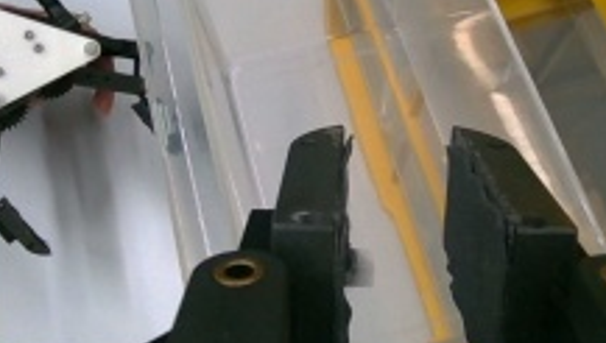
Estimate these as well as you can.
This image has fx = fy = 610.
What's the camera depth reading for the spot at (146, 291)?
About 41.1cm.

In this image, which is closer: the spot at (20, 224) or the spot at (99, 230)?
The spot at (20, 224) is nearer.

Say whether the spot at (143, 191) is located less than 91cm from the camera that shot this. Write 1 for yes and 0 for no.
1

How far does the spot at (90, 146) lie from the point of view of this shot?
44.8cm.

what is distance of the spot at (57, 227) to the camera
Its depth is about 42.7cm.

